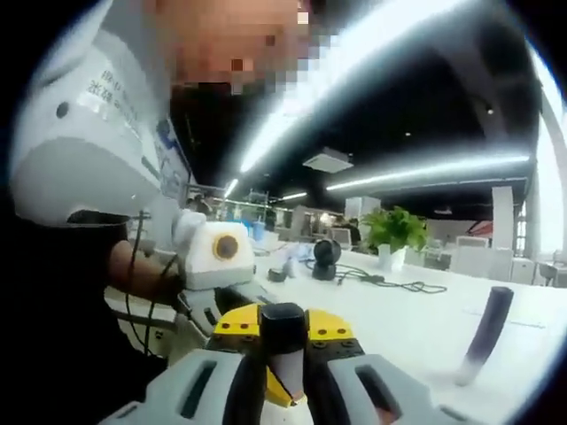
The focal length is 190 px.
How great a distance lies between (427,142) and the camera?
8.096ft

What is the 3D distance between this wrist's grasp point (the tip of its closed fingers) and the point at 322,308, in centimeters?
27.0

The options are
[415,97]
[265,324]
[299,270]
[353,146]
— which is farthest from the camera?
[353,146]

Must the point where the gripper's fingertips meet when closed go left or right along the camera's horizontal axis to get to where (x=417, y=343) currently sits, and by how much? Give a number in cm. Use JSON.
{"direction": "right", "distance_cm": 18.9}

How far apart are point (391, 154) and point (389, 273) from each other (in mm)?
3302

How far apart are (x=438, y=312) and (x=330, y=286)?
1.060 ft

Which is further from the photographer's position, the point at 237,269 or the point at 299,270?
the point at 299,270

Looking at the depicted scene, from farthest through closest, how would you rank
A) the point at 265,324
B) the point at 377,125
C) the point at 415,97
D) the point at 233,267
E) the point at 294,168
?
the point at 294,168, the point at 377,125, the point at 415,97, the point at 233,267, the point at 265,324

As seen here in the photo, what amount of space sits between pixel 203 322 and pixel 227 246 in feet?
0.230

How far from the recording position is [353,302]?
401 mm

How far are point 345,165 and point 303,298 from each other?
155.36 inches

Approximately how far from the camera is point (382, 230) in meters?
0.785

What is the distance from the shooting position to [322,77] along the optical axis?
1.745 m

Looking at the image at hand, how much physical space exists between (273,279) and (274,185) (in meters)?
5.396

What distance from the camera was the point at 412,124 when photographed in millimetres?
2190

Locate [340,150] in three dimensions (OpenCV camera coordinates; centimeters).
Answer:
(99.1, -141.5, 359.2)

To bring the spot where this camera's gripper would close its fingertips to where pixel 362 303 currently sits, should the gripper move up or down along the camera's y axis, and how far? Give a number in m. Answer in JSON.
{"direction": "down", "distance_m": 0.147}

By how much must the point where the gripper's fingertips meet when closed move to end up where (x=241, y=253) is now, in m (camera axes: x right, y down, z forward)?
(-0.059, -0.023, 0.042)

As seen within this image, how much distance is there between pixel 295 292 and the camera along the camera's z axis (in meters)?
0.441

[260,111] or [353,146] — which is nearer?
[260,111]

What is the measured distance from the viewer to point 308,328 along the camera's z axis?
8.2 centimetres

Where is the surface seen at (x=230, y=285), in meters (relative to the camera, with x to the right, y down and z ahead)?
(-0.060, 0.065, 0.168)

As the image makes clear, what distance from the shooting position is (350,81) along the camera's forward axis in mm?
1796

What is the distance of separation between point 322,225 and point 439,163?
3556 mm

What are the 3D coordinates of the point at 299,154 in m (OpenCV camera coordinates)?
(0.175, -1.483, 4.147)

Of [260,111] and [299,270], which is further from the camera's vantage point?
[260,111]

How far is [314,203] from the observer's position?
18.038 feet
